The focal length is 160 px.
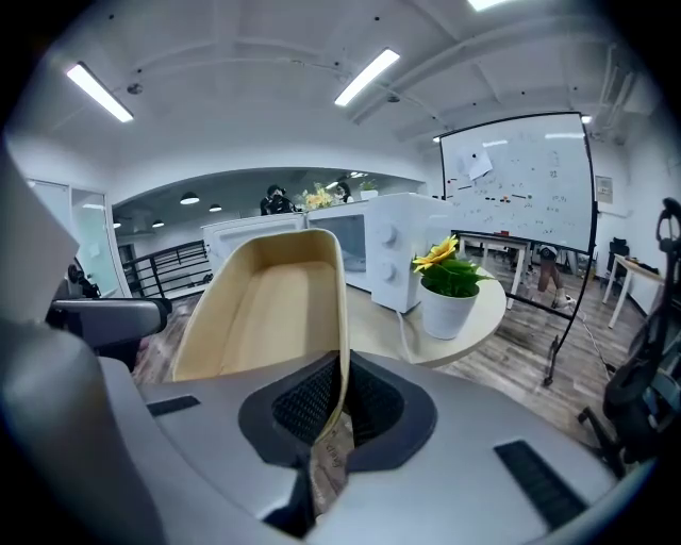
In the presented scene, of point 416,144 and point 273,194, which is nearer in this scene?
point 273,194

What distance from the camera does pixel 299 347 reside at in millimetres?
130

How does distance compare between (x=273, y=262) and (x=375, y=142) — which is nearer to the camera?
(x=273, y=262)

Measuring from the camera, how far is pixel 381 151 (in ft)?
11.73

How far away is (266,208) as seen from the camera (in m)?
1.70

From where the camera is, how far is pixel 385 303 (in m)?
0.36

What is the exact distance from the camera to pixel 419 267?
26.8cm

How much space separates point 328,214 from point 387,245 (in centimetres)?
25.6

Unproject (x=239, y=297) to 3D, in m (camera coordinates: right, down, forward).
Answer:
(-0.106, 0.027, 0.150)

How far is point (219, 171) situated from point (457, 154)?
346.9 centimetres

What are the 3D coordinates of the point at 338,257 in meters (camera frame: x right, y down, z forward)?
(-0.003, -0.012, 0.137)

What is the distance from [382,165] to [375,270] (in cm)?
446.2

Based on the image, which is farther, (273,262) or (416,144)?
(416,144)

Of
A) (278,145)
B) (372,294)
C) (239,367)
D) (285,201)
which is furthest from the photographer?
(278,145)

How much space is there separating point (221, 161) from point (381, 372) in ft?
11.87

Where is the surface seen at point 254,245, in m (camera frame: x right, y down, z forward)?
(-0.096, -0.029, 0.163)

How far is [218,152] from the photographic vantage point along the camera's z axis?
2058mm

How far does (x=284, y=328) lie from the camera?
13.9 centimetres

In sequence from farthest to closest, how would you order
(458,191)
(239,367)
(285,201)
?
(285,201)
(458,191)
(239,367)

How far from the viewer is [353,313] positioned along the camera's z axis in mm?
375

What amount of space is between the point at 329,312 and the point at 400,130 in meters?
5.14

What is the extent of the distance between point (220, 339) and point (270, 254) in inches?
4.01

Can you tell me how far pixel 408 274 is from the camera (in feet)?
0.97
